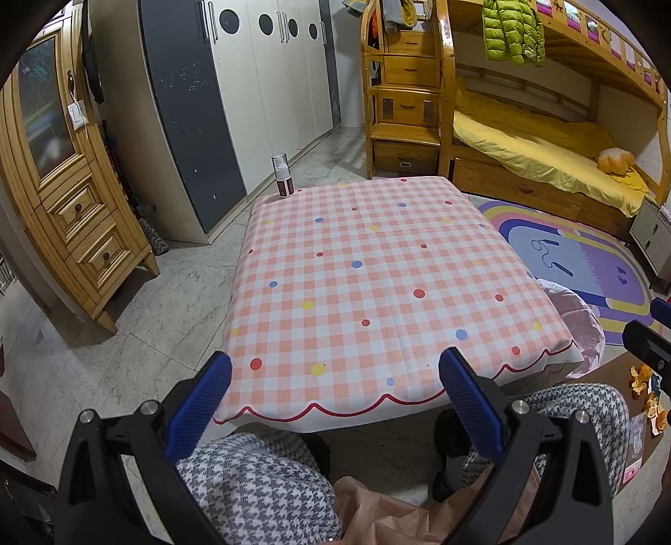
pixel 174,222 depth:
1.126 metres
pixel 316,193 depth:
0.531 metres
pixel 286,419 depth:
0.231 metres
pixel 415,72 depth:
1.390 metres
